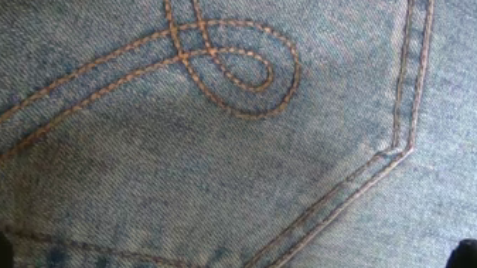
Q: A curtain drawn sideways across the camera's view hides the denim near (x=50, y=114) sooner than the pocket near (x=191, y=68). Was it drawn from the left or right? Return JSON.
A: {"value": "left"}
Q: Should I advise someone starting from the pocket near (x=191, y=68) to search to the left in the image for the denim near (x=50, y=114)? Return JSON.
A: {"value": "yes"}
Q: Cropping in from just one edge, from which edge, bottom or top, would the denim near (x=50, y=114) survive longer than the pocket near (x=191, y=68)? Return JSON.
A: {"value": "top"}
